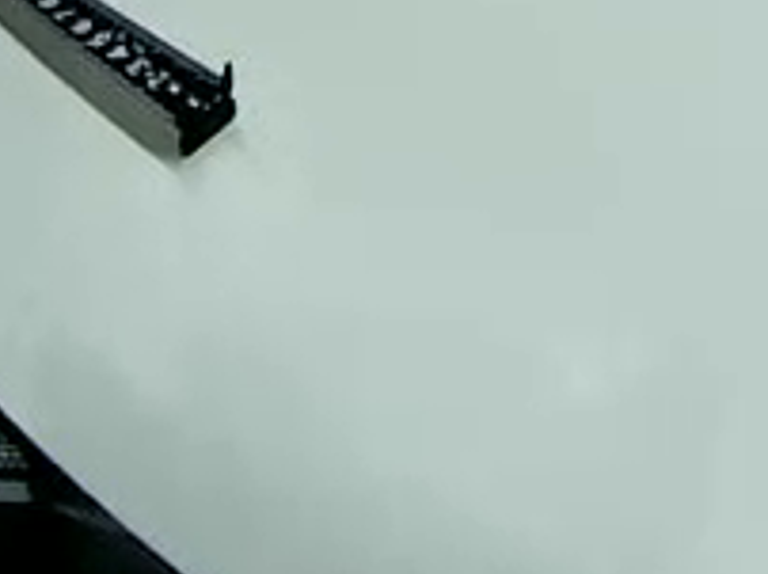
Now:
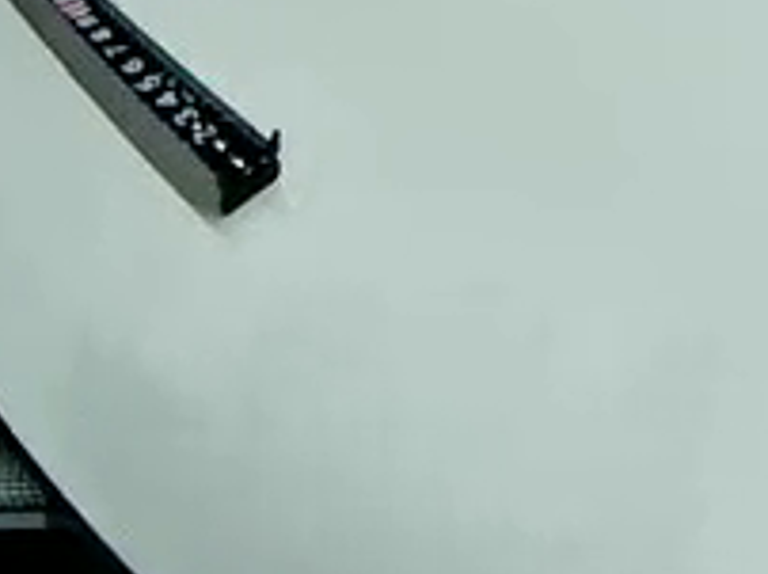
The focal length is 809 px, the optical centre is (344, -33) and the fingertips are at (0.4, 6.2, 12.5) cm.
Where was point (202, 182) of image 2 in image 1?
[160, 127]
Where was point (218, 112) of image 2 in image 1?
[170, 57]
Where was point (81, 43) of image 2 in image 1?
[32, 13]
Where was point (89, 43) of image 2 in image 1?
[39, 11]
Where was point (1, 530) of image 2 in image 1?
out of view
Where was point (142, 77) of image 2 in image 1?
[93, 35]
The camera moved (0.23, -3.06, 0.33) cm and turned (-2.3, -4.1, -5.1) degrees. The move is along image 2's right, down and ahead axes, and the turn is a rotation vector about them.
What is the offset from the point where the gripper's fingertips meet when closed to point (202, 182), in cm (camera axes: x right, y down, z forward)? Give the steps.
Match in image 1: (160, 127)
Lens distortion: small
With the camera's turn undone = (160, 127) rotated by (2.3, 4.1, 5.1) degrees = (209, 77)
Shift in y = 77 − 182 = -105 px
Pixels from centre = 77 − (-33) = 110 px
Depth = (focal length × move down − pixels from centre × move ahead) / shift = (809 × (-3.06) − 110 × 0.33) / (-105) = (-2475.54 − 36.3) / (-105) = -2511.84 / (-105) = 23.9 cm
Right of the camera ≈ -4.4 cm
Down from the camera ≈ 6.6 cm
From the fingertips = (right, down, depth) − fingertips = (-4.4, 6.6, 23.9) − (0.4, 6.2, 12.5) = (-4.8, 0.4, 11.4) cm
Between the fingers? no
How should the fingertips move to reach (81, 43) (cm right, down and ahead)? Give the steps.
Match in image 1: (32, 13)
Lens distortion: large, but it mostly cancels out here
With the camera's turn undone = (32, 13) rotated by (2.3, 4.1, 5.1) degrees = (96, -45)
Shift in y = -45 − 43 = -88 px
Pixels from centre = -45 − (-33) = -12 px
Depth = (focal length × move down − pixels from centre × move ahead) / shift = (809 × (-3.06) − (-12) × 0.33) / (-88) = (-2475.54 − (-3.96)) / (-88) = -2471.58 / (-88) = 28.1 cm
Right of the camera ≈ -9.6 cm
Down from the camera ≈ 2.8 cm
From the fingertips = (right, down, depth) − fingertips = (-9.6, 2.8, 28.1) − (0.4, 6.2, 12.5) = (-10.0, -3.4, 15.6) cm
Between the fingers? no
